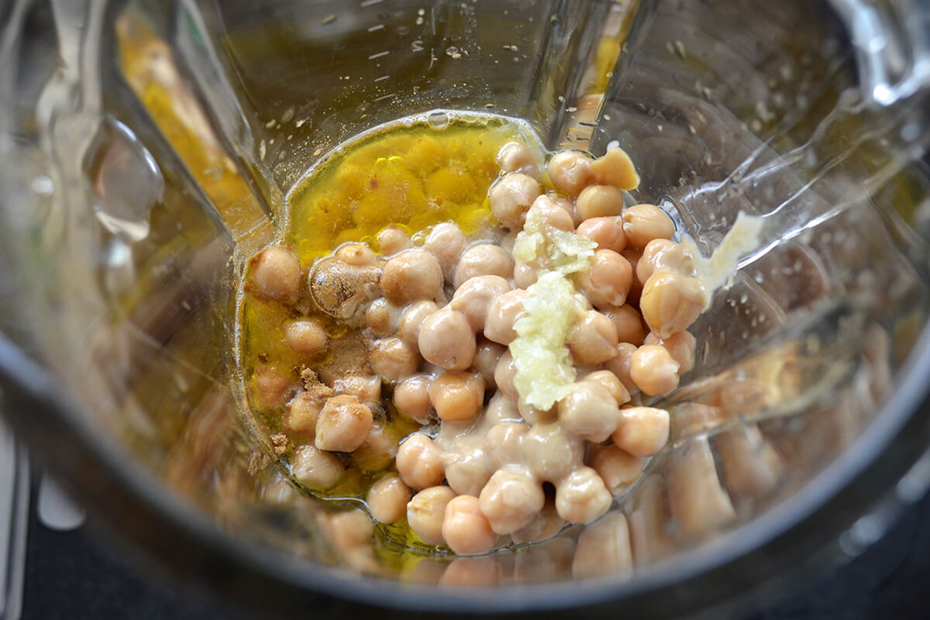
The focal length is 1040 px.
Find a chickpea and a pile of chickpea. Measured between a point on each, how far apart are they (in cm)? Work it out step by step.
Chickpea: at (671, 302), depth ≈ 18.3 cm
Pile of chickpea: at (473, 364), depth ≈ 19.7 cm
Offset in the image plane ≈ 3.7 cm
Depth offset = 19.7 - 18.3 = 1.4 cm
Distance = √(offset in the image plane² + depth offset²) = √(3.7² + 1.4²) = 4.0 cm
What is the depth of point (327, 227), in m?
0.213
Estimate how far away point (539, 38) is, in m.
0.216
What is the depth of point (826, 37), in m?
0.182
